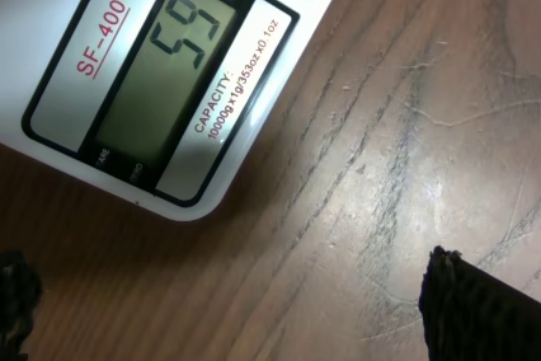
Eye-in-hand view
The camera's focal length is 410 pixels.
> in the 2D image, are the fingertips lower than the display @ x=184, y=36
Yes.
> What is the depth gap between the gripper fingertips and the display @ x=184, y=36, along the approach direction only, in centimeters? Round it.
5 centimeters.
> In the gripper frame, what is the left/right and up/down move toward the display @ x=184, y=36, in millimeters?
Left by 14 millimeters, then up by 44 millimeters.
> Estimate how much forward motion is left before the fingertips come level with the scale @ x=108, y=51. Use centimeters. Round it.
5 centimeters.
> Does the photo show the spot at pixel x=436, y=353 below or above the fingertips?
Below.
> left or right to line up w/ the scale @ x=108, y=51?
Left.
